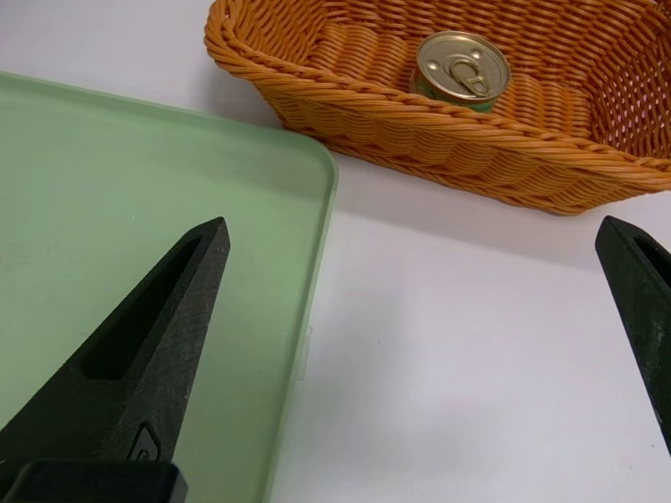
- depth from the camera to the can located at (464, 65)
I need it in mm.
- approximately 330 mm
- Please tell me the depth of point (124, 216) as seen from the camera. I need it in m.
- approximately 0.299 m
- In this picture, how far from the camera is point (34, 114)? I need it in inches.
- approximately 13.0 in
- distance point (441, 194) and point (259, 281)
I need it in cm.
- approximately 13.8 cm
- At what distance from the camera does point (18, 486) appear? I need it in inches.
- approximately 2.3 in
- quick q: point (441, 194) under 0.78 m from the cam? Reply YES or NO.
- YES
